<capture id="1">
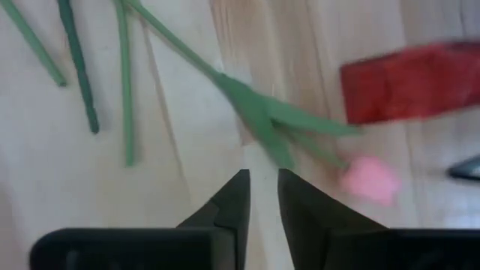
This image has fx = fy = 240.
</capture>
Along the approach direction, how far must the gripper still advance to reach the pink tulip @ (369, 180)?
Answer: About 2.6 in, forward only.
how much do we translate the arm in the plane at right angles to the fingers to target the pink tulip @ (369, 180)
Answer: Just 3.5 in to the right and 1.6 in down.
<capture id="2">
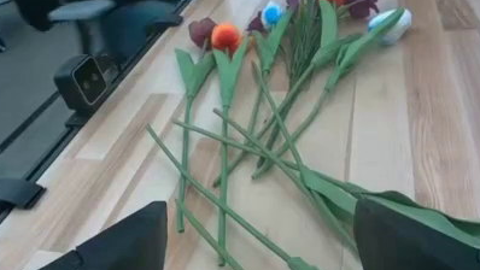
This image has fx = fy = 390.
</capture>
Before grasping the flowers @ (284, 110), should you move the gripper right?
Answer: yes
